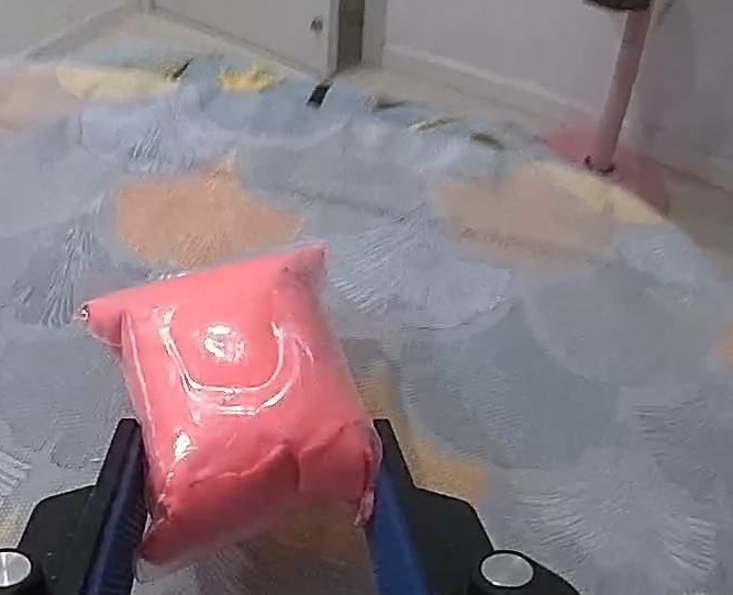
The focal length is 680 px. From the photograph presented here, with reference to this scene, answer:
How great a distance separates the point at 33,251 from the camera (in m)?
0.181

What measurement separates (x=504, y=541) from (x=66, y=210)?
157 millimetres

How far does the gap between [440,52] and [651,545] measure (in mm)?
1708

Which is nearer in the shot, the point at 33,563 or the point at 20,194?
the point at 33,563

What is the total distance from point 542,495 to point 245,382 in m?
0.081

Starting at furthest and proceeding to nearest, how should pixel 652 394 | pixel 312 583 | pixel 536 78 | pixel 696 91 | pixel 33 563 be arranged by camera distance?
pixel 536 78
pixel 696 91
pixel 652 394
pixel 312 583
pixel 33 563

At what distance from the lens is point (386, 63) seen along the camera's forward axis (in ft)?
5.841

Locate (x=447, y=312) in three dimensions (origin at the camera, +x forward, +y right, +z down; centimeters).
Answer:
(18.2, 2.2, 0.4)

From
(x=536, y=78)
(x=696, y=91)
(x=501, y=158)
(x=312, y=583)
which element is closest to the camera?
(x=312, y=583)

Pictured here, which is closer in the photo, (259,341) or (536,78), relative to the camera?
(259,341)

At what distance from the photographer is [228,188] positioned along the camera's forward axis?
0.206 metres

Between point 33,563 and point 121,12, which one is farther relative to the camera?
point 121,12

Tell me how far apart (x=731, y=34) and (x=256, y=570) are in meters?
1.593

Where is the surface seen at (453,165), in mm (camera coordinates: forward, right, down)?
(224, 30, -44)

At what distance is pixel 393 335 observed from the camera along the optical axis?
175 millimetres

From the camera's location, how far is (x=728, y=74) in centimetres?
136.3

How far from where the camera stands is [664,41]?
1396 millimetres

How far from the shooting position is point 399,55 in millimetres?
1745

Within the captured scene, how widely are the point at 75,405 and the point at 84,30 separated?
2.041 m

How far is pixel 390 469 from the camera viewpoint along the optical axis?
10.4 centimetres

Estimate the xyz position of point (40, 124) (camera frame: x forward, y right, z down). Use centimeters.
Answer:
(21.9, -11.7, -6.3)

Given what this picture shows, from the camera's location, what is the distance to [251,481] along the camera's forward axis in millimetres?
99

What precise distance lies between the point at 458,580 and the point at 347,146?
0.565 ft
